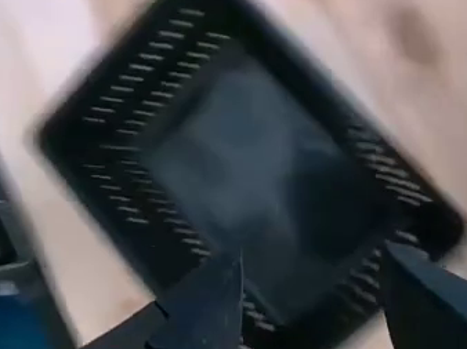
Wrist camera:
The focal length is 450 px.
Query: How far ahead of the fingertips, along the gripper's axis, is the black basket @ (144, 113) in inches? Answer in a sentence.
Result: I'd say 6.2 inches.
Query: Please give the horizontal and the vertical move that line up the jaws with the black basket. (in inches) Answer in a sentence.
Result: Jog 3.3 inches to the left and 0.2 inches up.
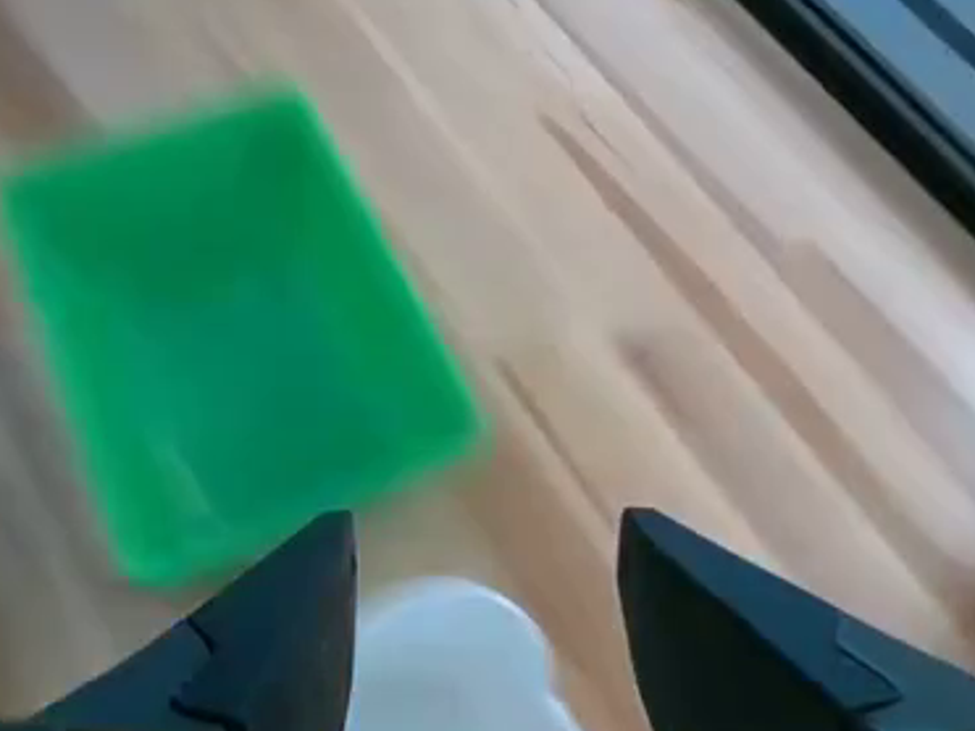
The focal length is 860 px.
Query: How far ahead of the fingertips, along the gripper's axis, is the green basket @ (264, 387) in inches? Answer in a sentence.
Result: I'd say 8.5 inches.
